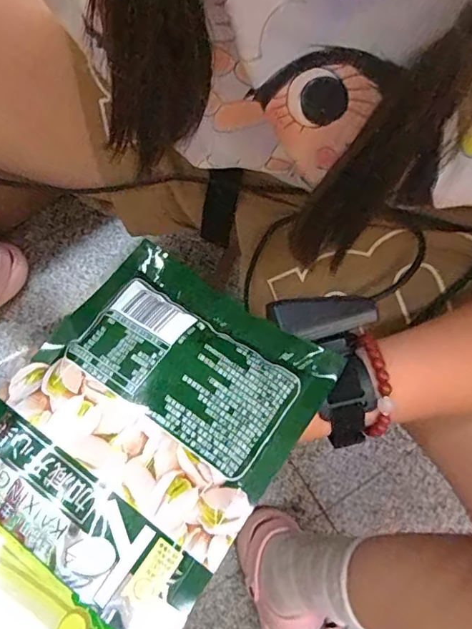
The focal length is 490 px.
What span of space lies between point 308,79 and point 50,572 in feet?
0.93

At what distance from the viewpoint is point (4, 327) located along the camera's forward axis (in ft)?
2.42

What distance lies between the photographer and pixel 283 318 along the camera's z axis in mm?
333

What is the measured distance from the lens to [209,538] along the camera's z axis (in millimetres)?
258

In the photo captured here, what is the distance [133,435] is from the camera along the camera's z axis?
27.2cm

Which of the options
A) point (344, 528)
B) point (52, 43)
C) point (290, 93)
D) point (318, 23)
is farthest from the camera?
point (344, 528)

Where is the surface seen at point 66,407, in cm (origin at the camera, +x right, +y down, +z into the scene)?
(-10.0, 5.5, 27.6)

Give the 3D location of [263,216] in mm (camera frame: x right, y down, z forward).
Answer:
(22, -87, 450)

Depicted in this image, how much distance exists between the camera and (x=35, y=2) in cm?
35.6

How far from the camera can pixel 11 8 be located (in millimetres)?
348

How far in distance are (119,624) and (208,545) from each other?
5.8 centimetres

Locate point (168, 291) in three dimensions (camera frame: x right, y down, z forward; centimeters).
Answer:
(-4.8, -1.5, 33.6)

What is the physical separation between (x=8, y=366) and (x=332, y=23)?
2.203 ft

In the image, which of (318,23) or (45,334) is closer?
(318,23)

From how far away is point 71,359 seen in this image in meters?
0.29

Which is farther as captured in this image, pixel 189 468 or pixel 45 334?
pixel 45 334

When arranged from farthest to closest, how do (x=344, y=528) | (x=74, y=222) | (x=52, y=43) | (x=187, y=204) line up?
1. (x=74, y=222)
2. (x=344, y=528)
3. (x=187, y=204)
4. (x=52, y=43)

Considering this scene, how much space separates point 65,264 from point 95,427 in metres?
0.57

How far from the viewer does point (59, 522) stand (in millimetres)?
249

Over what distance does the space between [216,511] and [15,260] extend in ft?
1.93

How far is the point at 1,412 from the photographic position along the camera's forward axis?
10.83 inches

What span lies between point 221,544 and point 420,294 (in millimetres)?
250

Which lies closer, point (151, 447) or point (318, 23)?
point (318, 23)
